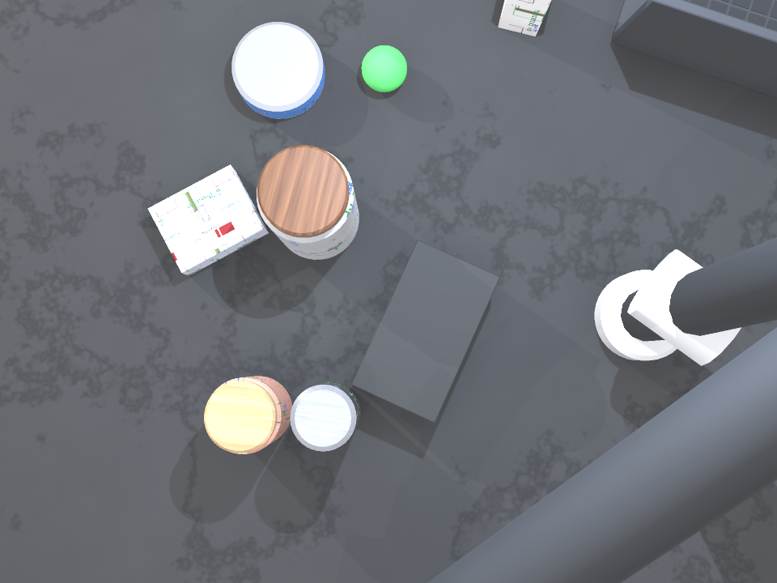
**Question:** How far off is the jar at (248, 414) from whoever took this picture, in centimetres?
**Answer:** About 77.4cm

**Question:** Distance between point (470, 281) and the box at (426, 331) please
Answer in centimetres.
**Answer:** About 5.9cm

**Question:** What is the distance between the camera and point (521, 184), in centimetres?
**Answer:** About 90.4cm

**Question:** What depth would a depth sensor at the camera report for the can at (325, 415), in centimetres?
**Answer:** About 75.6cm

